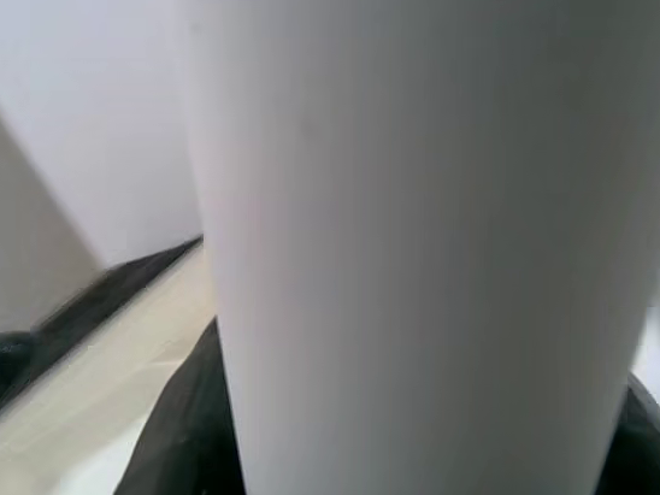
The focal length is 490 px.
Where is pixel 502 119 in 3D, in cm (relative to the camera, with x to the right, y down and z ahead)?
(1.5, -1.1, 4.1)

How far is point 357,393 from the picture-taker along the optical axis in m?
0.053

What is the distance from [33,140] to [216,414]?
0.885 meters

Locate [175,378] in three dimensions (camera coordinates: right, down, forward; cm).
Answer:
(-2.1, 1.8, 6.6)

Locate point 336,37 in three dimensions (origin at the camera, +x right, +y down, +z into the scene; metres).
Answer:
(0.001, -0.017, 0.039)

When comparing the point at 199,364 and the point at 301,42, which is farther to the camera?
the point at 199,364

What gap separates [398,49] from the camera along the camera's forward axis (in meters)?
0.039

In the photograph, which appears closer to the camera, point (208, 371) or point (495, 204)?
point (495, 204)

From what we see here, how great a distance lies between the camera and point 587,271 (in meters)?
0.047

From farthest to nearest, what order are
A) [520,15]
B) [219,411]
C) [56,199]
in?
[56,199]
[219,411]
[520,15]

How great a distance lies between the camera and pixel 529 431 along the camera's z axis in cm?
5.5

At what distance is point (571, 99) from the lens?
0.040 metres

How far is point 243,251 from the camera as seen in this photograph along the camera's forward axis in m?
0.052

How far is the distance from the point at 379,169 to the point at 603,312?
29 mm

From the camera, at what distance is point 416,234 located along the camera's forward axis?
4.4 cm

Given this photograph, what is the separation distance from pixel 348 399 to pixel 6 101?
918 millimetres

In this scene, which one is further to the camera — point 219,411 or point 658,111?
point 219,411

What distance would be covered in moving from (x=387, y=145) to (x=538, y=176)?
1.4 centimetres

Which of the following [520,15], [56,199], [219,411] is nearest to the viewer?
[520,15]

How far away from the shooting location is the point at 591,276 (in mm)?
48

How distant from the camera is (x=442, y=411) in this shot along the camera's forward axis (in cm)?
5.2
